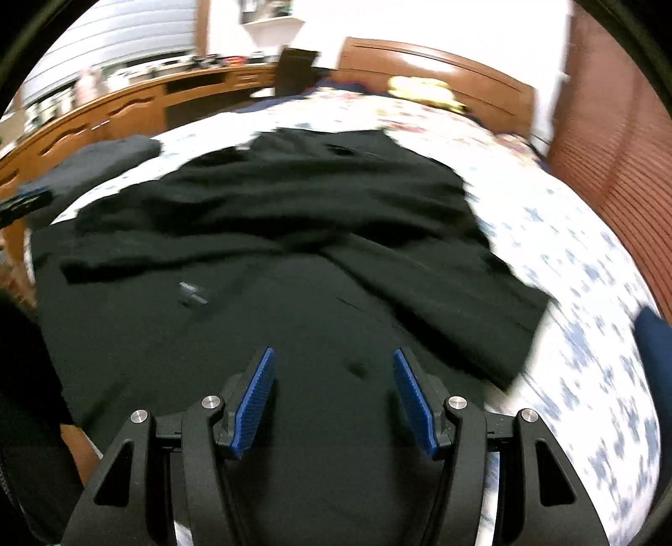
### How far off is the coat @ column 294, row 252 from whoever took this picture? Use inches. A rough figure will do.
I'd estimate 8in.

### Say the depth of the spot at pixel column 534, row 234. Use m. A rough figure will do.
Looks like 0.28m.

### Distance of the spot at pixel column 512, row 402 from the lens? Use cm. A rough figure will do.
Approximately 12cm.

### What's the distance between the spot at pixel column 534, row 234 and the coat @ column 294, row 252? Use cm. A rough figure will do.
I'd say 33cm.

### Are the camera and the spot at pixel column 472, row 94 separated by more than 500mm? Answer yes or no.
Yes.

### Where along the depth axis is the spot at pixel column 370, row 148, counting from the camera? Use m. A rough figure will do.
It's roughly 0.38m from the lens.

